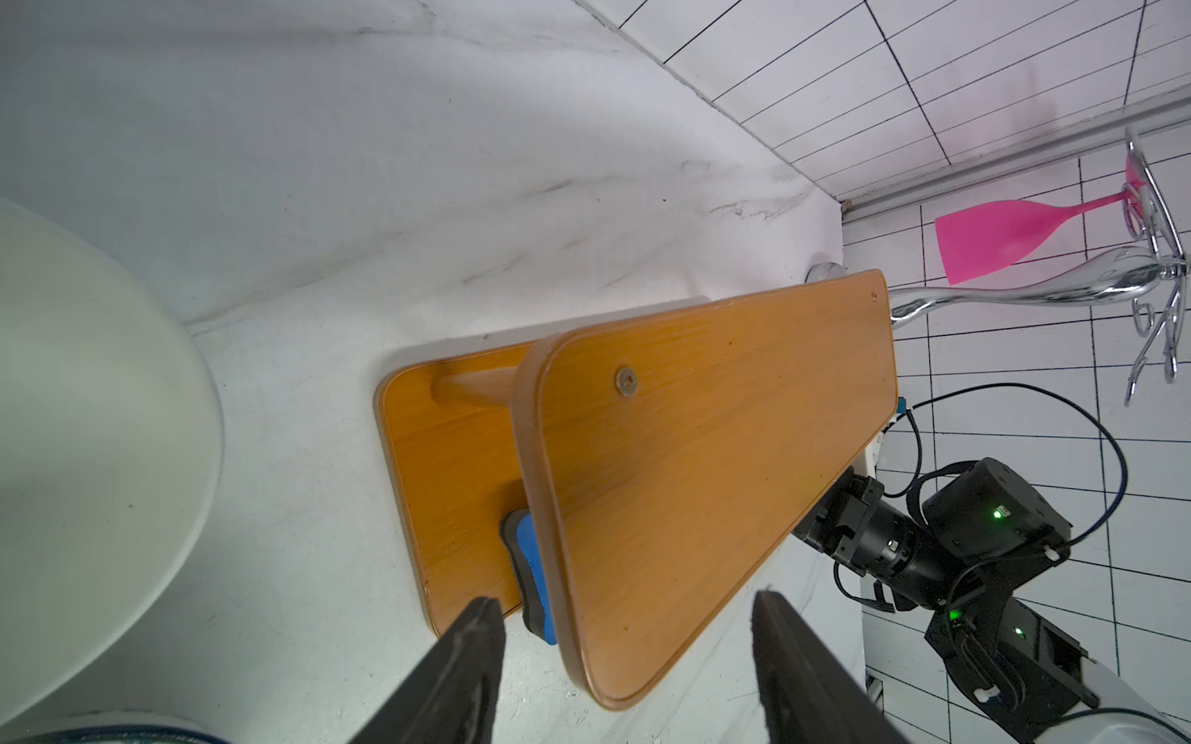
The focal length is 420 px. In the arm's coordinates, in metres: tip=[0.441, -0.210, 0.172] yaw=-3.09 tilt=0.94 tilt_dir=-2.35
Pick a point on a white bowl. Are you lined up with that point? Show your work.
White bowl: at (126, 491)
Spot straight below the gripper: (581, 595)
Gap right in the image: about -0.085 m
Gap up in the image: about 0.021 m
Image right, in the arm's axes = (cos(yaw), sin(yaw)) = (cos(-3.09), sin(-3.09)) = (-0.999, -0.052)
Image up, in the arm's axes = (-sin(yaw), cos(yaw)) = (0.052, -0.999)
Move = gap right * image right + gap up * image up = -0.085 * (-0.999, -0.052) + 0.021 * (0.052, -0.999) = (0.086, -0.017) m
Target = tip + move = (0.441, -0.210) + (0.086, -0.017) = (0.527, -0.227) m
Length of the move = sqrt(0.086^2 + (-0.017)^2) = 0.088 m
Lined up (within 0.02 m)? 0.088 >= 0.02, so no
